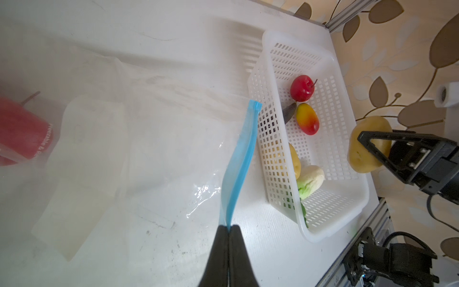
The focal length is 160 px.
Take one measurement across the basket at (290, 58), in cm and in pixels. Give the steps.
True span ≈ 34.7 cm
Edges: (285, 34), (327, 236)
Span in pixels = √((327 - 285)² + (236 - 34)²) = 206 px
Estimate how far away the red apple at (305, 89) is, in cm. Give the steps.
True span ≈ 5.8 cm
Edges: (292, 83), (313, 93)
Span in pixels = √((313 - 292)² + (93 - 83)²) = 23 px
Distance = focal length · true span / span in pixels = 160 · 5.8 / 23 = 40.3 cm
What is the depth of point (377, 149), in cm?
23.4
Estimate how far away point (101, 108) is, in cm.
22.5
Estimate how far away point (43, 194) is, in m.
0.183
